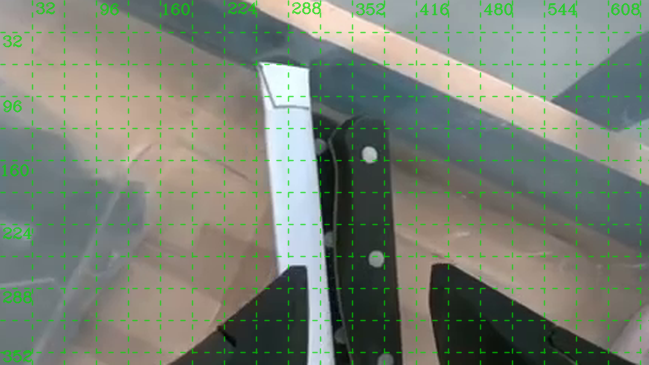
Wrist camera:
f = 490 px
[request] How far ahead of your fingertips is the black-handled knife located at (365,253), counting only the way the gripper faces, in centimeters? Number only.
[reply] 5.8
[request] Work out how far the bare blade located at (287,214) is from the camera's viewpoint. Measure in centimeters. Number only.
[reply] 15.1
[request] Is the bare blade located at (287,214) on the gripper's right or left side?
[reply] left
